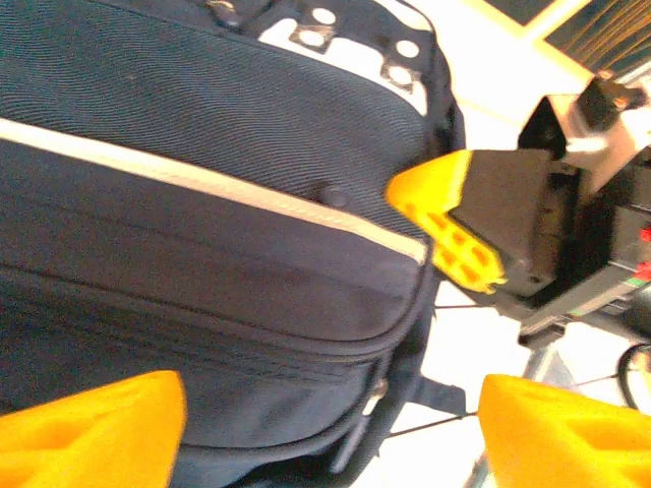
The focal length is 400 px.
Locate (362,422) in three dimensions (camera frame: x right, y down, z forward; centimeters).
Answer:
(1.7, 7.8, 17.7)

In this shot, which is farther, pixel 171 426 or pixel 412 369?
pixel 412 369

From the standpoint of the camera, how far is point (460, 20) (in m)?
0.49

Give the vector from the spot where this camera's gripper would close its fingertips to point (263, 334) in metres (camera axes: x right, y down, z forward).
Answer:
(-0.023, -0.003, 0.049)

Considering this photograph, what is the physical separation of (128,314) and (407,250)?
0.366ft

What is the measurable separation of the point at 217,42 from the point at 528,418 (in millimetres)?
210

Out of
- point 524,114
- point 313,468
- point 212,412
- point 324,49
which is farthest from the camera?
point 524,114

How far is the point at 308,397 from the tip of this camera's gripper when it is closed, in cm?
6.1

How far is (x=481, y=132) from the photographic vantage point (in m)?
0.58

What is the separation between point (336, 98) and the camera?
0.682 feet

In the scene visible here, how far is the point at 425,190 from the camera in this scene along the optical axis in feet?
0.58

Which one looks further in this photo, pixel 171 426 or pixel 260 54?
pixel 260 54

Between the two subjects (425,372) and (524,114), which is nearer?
(425,372)

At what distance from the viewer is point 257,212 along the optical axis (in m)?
0.16

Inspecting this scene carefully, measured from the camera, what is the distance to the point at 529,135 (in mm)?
232

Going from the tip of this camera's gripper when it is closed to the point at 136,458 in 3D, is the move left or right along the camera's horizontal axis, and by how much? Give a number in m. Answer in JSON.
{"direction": "left", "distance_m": 0.035}

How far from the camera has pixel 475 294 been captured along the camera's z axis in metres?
0.19

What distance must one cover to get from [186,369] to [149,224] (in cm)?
5.5

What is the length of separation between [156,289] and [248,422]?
0.06 m

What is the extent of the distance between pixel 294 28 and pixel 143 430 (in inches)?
9.66

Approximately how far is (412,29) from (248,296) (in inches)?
9.65

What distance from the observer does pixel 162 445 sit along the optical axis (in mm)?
83

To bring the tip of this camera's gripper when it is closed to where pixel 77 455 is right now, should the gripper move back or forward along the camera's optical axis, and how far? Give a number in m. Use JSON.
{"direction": "back", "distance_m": 0.036}

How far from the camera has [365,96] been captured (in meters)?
0.21

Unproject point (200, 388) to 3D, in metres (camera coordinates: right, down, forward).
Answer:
(-0.043, 0.050, 0.141)

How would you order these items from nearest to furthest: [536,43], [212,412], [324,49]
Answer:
[212,412] < [324,49] < [536,43]

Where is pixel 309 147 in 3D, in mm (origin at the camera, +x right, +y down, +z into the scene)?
(-6, -46, 188)
